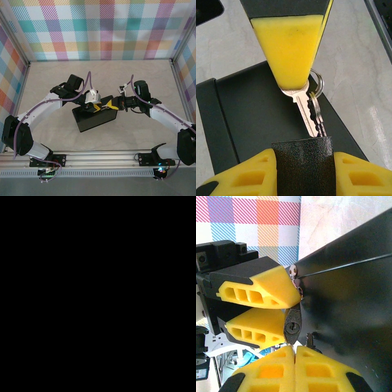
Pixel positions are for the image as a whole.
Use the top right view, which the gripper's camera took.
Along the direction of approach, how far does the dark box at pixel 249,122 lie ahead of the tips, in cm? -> 3.2 centimetres
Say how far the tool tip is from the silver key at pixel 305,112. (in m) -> 0.026 metres
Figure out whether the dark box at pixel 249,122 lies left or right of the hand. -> left
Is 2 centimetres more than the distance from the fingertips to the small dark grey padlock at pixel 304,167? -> yes
